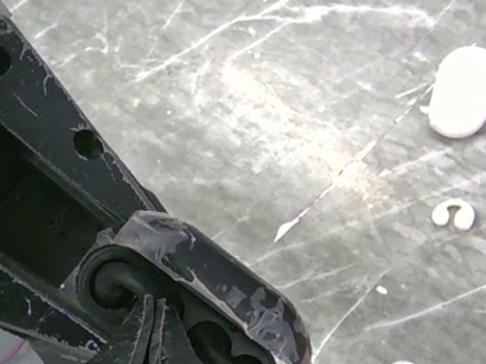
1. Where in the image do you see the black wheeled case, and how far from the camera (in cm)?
not in frame
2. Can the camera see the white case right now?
yes
